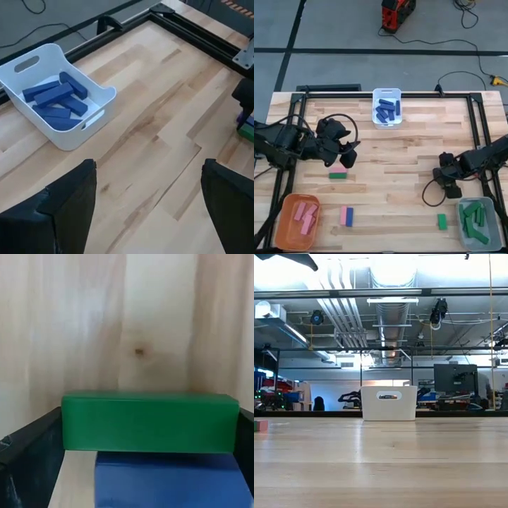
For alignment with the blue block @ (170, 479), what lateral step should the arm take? right by 7 millimeters
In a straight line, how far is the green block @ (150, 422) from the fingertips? 16 millimeters
